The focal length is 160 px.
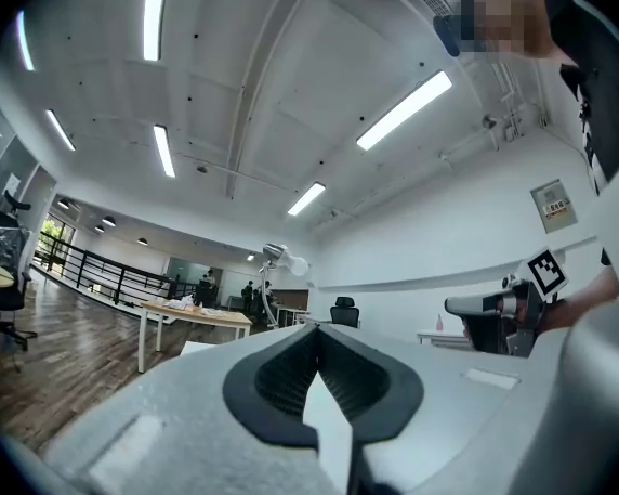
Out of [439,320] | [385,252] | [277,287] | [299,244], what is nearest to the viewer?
[439,320]

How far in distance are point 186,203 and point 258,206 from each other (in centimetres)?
189.3

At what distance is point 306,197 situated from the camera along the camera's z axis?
9.403 ft

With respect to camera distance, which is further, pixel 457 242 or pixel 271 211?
pixel 271 211

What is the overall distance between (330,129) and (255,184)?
212.8 centimetres

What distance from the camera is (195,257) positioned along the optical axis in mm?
4582

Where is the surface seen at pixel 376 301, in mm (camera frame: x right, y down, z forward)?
(1260, 1035, 2882)

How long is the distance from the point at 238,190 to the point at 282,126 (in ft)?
7.014

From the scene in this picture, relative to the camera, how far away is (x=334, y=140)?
2287 millimetres

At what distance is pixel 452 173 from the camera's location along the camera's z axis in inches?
74.95

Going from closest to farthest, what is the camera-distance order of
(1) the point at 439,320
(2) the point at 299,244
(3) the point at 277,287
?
(1) the point at 439,320 → (2) the point at 299,244 → (3) the point at 277,287

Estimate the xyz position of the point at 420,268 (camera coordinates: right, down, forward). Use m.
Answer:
(1.709, 0.324, 2.213)

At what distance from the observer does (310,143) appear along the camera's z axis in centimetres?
243.9

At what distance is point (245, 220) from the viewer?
418.5cm

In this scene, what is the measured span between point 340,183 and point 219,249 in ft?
13.751

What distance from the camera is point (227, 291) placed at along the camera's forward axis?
190.39 inches

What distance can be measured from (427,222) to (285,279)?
5536 millimetres

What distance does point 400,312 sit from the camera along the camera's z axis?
2.380 m

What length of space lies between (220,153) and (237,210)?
160.3 centimetres

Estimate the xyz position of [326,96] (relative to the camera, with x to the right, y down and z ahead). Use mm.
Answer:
(211, -1991, 1681)

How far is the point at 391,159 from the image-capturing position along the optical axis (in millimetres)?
2345

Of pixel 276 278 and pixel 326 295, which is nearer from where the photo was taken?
pixel 326 295

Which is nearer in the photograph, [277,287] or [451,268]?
[451,268]
